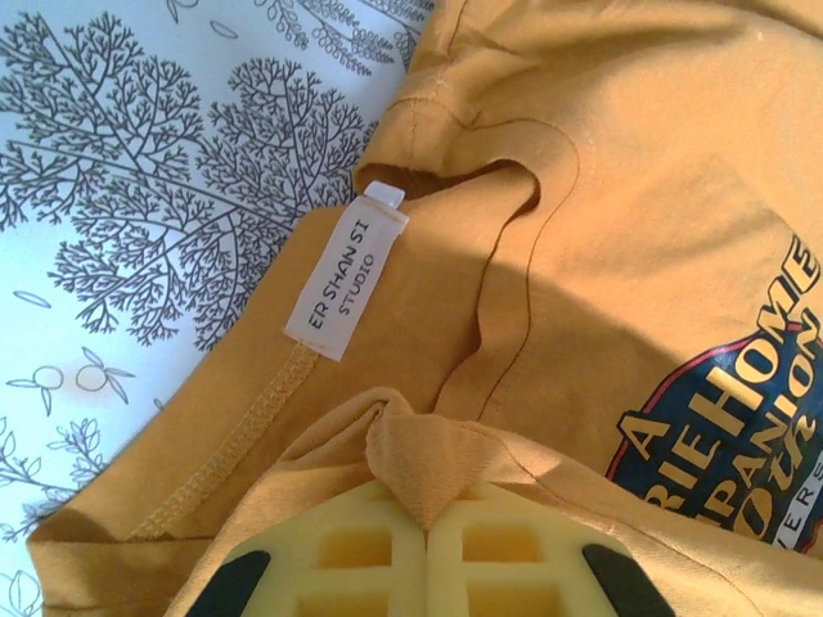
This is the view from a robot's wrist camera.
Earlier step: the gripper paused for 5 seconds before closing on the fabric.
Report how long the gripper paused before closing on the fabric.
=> 5 seconds
How long is the white sewn-in label located at (345, 270) physically (centimetres)? Just the number.
=> 4.1
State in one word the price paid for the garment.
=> Unknown
Width of the white sewn-in label located at (345, 270) please. (Unit: centimetres) Just the number.
=> 1.6
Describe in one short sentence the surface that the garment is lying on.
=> It is lying on a white surface printed with dark line drawings of plants.
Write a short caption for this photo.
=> Gripper pinching a mustard-yellow shirt
Looking at this photo, what's the depth of the white sewn-in label located at (345, 270) (centimetres)? Just the number.
=> 12.9
